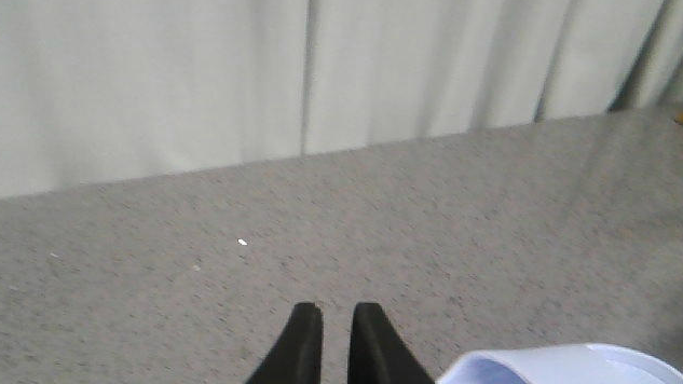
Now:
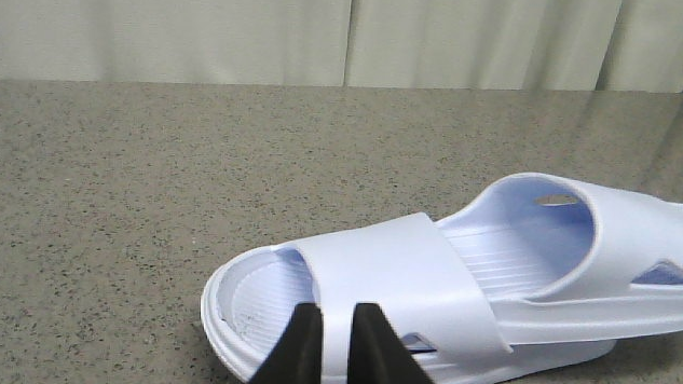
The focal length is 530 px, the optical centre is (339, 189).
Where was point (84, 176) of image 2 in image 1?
[63, 343]
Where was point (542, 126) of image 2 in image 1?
[490, 182]
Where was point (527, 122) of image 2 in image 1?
[476, 178]
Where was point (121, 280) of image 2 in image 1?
out of view
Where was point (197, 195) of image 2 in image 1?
[182, 349]
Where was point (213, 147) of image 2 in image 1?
[185, 271]
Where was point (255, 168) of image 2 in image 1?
[231, 297]
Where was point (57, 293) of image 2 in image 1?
out of view
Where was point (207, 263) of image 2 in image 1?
out of view
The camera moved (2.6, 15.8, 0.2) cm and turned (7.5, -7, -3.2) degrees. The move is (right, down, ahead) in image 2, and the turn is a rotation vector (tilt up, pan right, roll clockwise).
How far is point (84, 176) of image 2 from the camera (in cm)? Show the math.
In image 1: (63, 343)
Lens distortion: small
With the camera's turn undone = (63, 343) rotated by (-7.5, 7, 3.2) degrees = (121, 397)
Shift in y = 397 - 176 = 221 px
Pixels from centre = 397 - 189 = 208 px
Depth = (focal length * move down - pixels from centre * move ahead) / shift = (530 * 15.8 - 208 * 0.2) / 221 = (8374 - 41.6) / 221 = 8332.4 / 221 = 37.7 cm
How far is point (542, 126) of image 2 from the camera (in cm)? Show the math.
In image 1: (490, 182)
Lens distortion: small
With the camera's turn undone = (490, 182) rotated by (-7.5, 7, 3.2) degrees = (563, 264)
Shift in y = 264 - 126 = 138 px
Pixels from centre = 264 - 189 = 75 px
Depth = (focal length * move down - pixels from centre * move ahead) / shift = (530 * 15.8 - 75 * 0.2) / 138 = (8374 - 15) / 138 = 8359 / 138 = 60.6 cm
